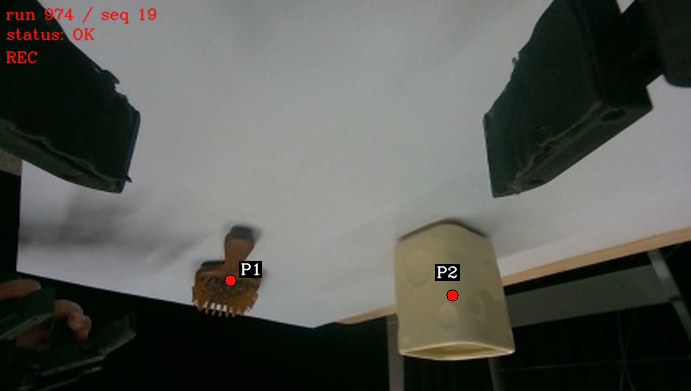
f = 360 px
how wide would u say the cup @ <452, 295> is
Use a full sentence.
A gripper closing on the cup @ <452, 295> needs an opening of about 99 millimeters.
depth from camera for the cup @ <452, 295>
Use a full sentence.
Seen from the camera, the cup @ <452, 295> lies at a depth of 294 millimeters.
